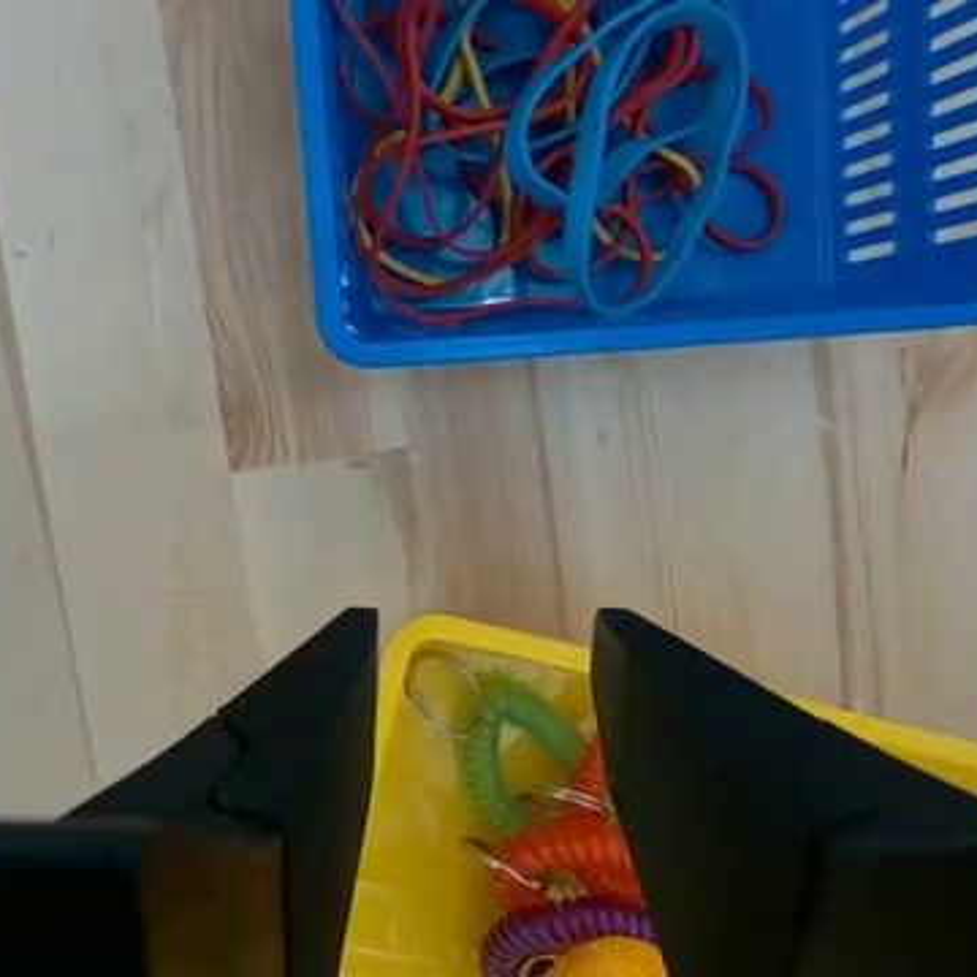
The axial distance from the jaws to the blue bin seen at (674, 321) is 8 cm.
The in-plane displacement between the gripper axis and the blue bin amounts to 4 cm to the right and 3 cm up.
